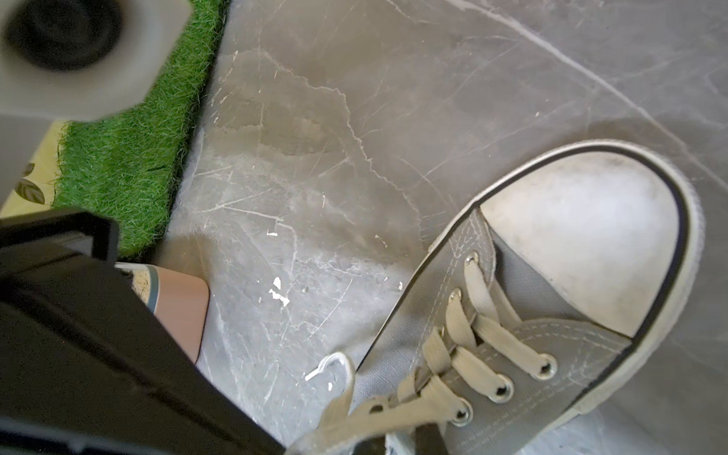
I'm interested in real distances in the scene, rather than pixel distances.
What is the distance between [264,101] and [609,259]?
0.297 meters

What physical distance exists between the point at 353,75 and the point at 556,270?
203mm

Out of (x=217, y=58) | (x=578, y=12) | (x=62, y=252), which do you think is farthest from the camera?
(x=217, y=58)

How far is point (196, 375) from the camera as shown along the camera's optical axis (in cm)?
8.5

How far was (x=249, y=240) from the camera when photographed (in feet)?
0.906

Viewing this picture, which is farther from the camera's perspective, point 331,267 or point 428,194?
point 331,267

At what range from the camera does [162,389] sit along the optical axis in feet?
0.254

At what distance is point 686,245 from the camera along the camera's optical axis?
0.090 meters

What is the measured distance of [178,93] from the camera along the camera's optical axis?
14.73 inches

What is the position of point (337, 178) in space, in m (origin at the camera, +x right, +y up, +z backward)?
(-0.018, 0.033, -0.233)

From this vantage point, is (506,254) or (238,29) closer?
(506,254)

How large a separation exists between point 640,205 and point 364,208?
150 millimetres

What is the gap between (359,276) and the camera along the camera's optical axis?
0.670 ft

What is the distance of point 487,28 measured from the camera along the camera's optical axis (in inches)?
7.48

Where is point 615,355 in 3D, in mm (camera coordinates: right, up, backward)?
(85, -40, -95)

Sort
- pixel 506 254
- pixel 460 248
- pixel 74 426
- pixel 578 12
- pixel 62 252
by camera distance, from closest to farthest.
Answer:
1. pixel 74 426
2. pixel 62 252
3. pixel 506 254
4. pixel 460 248
5. pixel 578 12

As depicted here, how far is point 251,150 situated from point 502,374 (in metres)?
0.273

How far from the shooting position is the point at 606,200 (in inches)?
3.94

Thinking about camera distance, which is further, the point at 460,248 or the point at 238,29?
the point at 238,29

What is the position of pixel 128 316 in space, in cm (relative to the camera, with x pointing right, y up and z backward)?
(-6.1, -2.2, -8.7)

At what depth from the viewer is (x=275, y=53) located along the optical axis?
312mm

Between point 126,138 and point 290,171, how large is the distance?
0.929 feet

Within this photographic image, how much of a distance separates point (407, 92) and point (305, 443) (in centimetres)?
19.7
